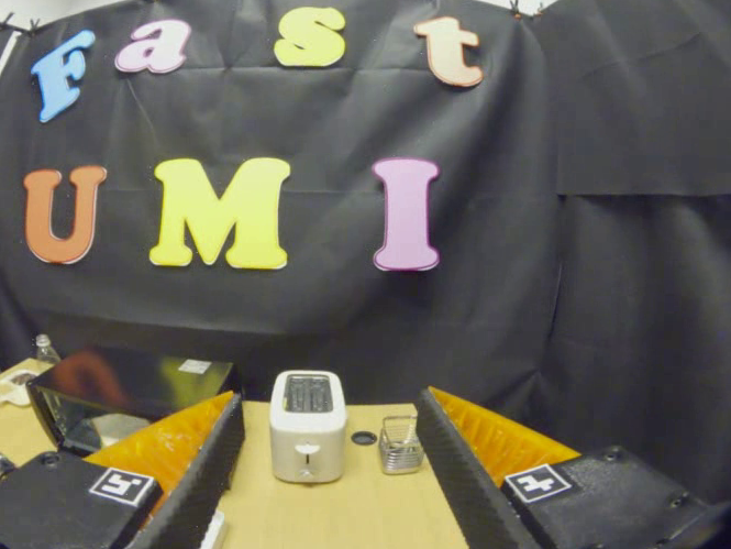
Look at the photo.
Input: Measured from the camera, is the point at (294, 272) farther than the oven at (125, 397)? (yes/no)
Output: Yes.
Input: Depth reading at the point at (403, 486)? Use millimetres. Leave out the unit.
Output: 487
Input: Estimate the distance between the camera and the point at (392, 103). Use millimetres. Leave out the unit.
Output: 792
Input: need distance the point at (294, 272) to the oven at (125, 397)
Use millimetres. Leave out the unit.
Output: 485
